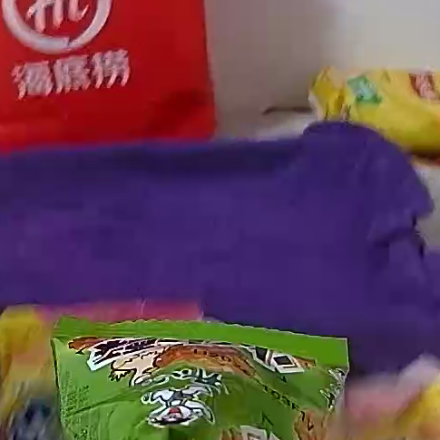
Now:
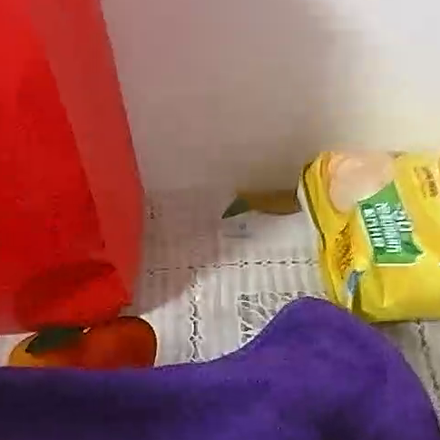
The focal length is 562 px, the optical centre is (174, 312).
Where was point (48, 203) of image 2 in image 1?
[184, 50]
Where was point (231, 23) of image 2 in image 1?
out of view
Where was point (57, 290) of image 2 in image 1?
[175, 115]
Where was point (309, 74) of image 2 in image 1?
[314, 28]
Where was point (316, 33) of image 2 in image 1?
[317, 3]
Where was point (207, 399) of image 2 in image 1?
[270, 153]
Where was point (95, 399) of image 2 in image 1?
[204, 155]
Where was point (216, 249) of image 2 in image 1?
[260, 126]
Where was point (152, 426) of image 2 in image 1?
[238, 171]
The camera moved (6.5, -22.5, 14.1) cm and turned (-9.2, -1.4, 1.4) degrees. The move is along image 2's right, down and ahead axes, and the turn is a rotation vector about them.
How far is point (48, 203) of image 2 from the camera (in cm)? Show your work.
Match in image 1: (184, 50)
Lens distortion: too large to triangulate
Depth ≈ 22.9 cm
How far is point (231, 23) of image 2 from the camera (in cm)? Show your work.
Match in image 1: out of view, so can't triangulate
Depth ≈ 27.6 cm
